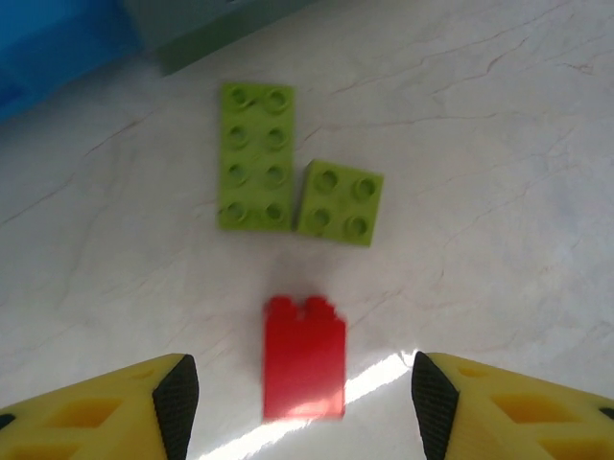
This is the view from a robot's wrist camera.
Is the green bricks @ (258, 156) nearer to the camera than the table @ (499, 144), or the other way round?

I'd say the green bricks.

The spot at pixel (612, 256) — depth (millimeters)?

It's about 195 mm away.

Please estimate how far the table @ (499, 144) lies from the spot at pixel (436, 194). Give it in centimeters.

Somewhere around 4.2 cm.

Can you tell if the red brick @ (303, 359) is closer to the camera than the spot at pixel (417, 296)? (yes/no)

yes

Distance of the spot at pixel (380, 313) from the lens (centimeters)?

I'd estimate 17.9 cm.

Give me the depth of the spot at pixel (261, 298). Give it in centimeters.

I'd say 17.1 cm.

